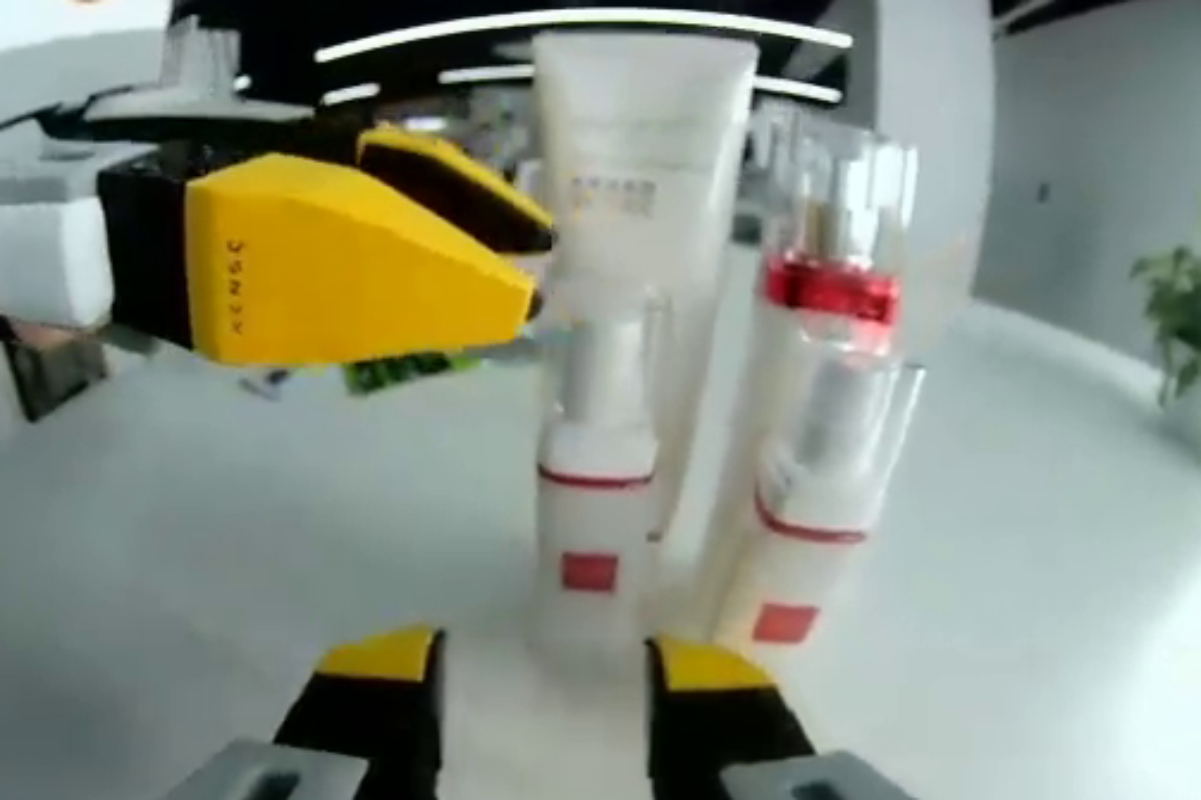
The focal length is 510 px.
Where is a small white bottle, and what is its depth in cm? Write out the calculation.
Pixel: (595, 509)
Edges: (537, 475), (652, 478)
Size in the image = sqrt((652 - 537)**2 + (478 - 475)**2) = 115 px
Real size ~ 2.7 cm
Depth = focal length * real size / size in the image = 510 * 2.7 / 115 = 12.0 cm
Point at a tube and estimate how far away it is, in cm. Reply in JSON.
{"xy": [643, 113], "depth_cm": 11.4}
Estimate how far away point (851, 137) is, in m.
0.098
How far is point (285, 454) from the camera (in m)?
0.261
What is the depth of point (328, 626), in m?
0.161
